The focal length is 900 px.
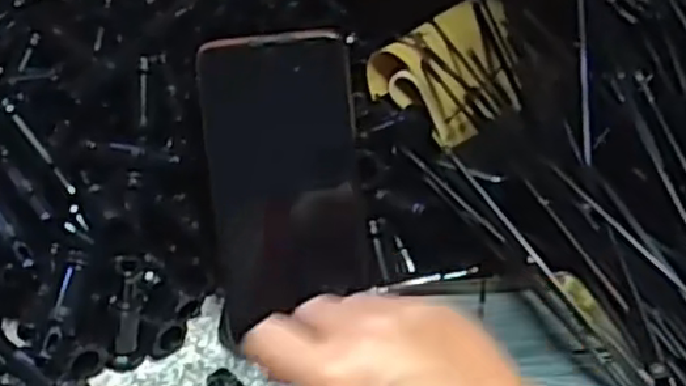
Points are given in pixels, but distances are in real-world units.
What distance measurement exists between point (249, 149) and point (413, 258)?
13.7cm

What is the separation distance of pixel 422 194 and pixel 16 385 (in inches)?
10.51

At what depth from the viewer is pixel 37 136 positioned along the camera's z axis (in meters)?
0.528

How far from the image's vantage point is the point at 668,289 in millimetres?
486

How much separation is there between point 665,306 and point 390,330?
0.686ft

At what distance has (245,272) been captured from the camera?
48.2 cm

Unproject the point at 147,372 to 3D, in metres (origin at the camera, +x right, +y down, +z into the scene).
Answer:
(-0.108, 0.099, 0.487)

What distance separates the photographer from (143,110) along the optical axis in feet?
1.785

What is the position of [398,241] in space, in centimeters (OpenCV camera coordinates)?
(3.4, 3.0, 55.2)

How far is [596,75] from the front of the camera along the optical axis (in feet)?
1.827

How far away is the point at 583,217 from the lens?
21.03 inches

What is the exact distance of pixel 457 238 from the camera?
55.6 cm

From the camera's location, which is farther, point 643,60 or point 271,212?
point 643,60

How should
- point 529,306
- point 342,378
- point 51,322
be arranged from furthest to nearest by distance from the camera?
point 529,306 > point 51,322 > point 342,378

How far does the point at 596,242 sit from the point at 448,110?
135 mm

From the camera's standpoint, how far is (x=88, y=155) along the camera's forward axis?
1.764 ft

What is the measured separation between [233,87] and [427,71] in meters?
0.182

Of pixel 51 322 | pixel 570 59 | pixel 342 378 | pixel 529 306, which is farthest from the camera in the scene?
pixel 570 59

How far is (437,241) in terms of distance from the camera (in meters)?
0.558

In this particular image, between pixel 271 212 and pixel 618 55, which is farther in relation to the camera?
pixel 618 55

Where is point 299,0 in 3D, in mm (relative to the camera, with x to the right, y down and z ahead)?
(-33, -144, 669)

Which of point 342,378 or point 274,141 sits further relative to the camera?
point 274,141

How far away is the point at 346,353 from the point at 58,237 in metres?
0.236
